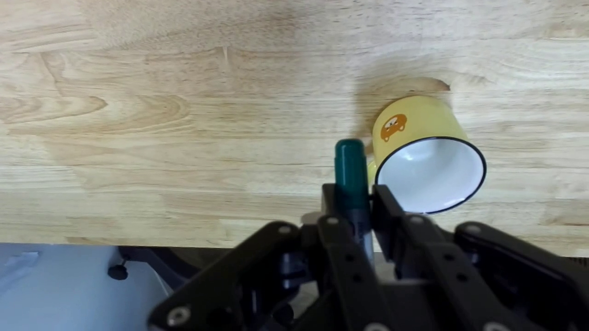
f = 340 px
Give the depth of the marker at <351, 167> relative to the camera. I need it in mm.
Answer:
165
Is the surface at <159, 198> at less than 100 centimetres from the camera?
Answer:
yes
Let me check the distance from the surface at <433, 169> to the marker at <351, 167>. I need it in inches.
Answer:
9.2
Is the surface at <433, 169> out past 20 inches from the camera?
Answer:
no
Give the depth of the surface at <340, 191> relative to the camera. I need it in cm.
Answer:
16.3
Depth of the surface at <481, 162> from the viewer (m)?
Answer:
0.290
